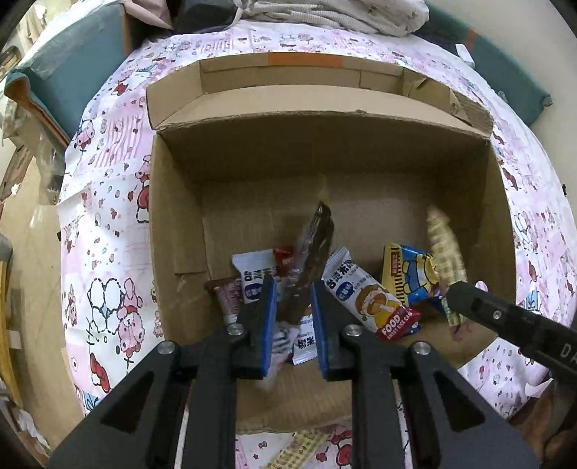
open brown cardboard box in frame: YES
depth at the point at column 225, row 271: 19.9 centimeters
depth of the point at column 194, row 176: 16.9 centimeters
